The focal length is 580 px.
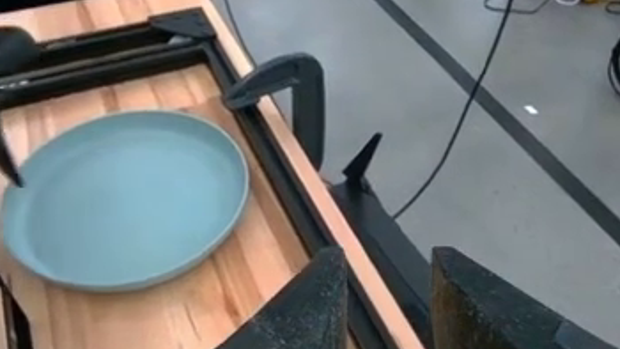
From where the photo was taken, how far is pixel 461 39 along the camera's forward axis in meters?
2.200

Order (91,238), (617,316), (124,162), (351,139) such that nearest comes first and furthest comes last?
1. (91,238)
2. (124,162)
3. (617,316)
4. (351,139)

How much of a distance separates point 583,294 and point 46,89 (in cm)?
129.7

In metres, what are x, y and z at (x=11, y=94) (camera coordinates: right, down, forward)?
(-0.278, -0.075, 0.549)

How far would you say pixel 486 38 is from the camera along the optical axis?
7.256 feet

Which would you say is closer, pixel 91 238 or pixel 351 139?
pixel 91 238

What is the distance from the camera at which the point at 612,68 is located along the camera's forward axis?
193.7 cm

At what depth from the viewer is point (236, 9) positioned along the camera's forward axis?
2.329 metres

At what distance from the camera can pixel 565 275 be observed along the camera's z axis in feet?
4.684

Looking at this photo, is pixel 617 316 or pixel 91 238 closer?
pixel 91 238

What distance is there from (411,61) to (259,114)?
5.460 ft

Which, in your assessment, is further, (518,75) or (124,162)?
(518,75)

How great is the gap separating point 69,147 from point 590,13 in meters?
2.407

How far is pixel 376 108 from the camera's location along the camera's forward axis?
1.895 m

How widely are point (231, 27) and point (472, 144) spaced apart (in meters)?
1.044

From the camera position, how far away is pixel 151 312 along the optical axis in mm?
400

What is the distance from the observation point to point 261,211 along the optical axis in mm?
465

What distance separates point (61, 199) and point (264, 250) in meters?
0.170

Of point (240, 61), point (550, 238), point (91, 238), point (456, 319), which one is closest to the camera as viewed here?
point (456, 319)

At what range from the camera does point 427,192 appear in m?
1.628

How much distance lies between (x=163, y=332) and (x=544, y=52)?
2095 millimetres

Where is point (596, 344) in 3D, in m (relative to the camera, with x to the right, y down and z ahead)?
(0.034, 0.020, 0.066)

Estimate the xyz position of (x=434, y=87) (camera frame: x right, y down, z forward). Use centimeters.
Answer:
(43.5, -30.1, 197.6)
